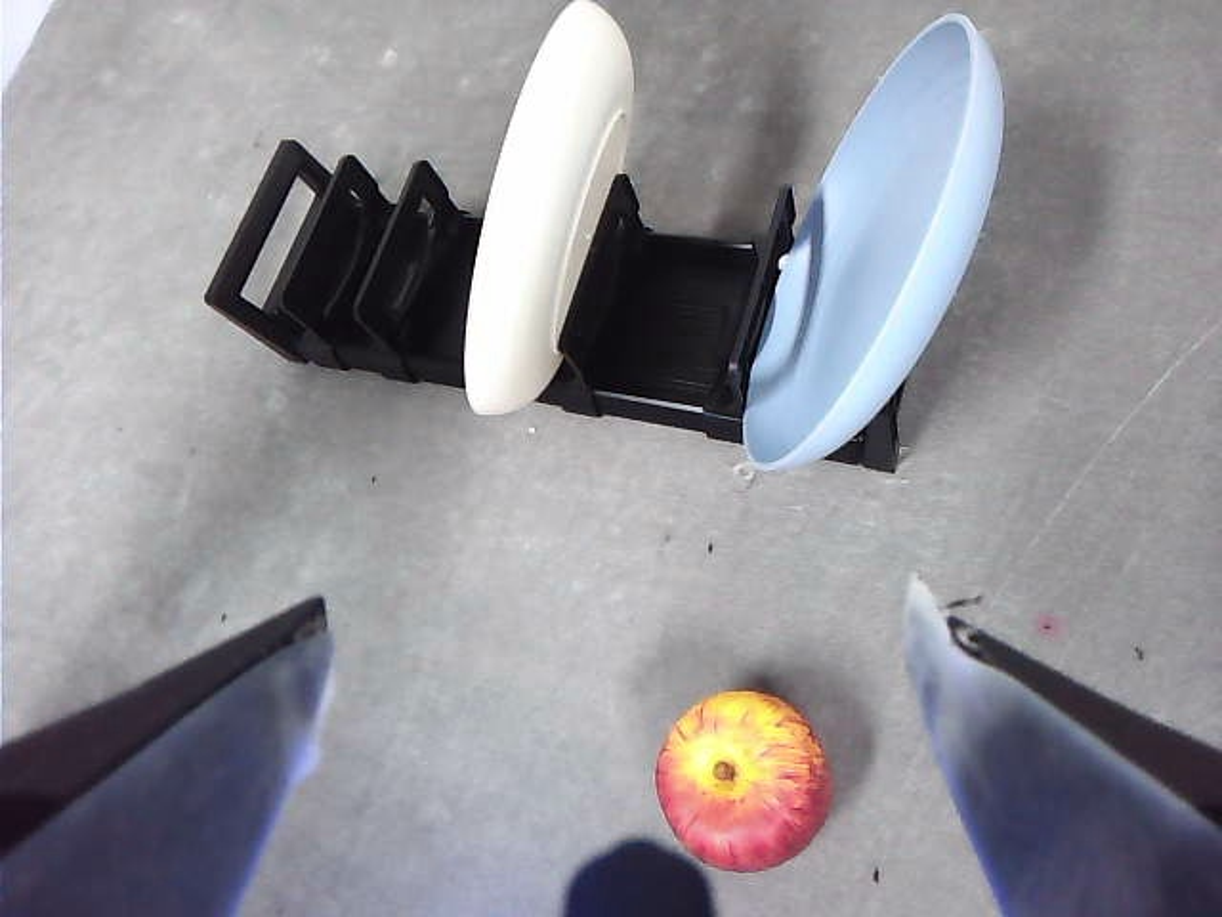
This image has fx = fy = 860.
the apple measured width: 6.9 cm
